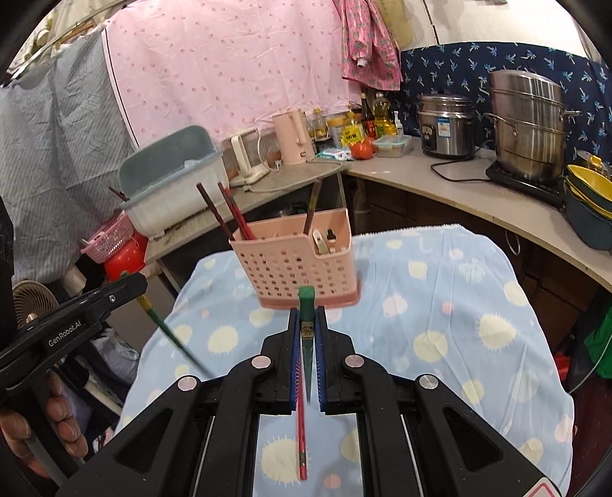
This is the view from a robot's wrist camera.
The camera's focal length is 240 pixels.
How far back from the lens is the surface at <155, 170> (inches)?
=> Approximately 31.6 in
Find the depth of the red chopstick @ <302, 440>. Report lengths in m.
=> Approximately 0.220 m
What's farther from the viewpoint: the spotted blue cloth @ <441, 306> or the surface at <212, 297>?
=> The surface at <212, 297>
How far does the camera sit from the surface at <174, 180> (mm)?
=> Approximately 668 mm
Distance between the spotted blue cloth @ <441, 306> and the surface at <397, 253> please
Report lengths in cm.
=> Approximately 13.7 cm
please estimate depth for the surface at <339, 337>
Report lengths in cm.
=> Approximately 9.2 cm
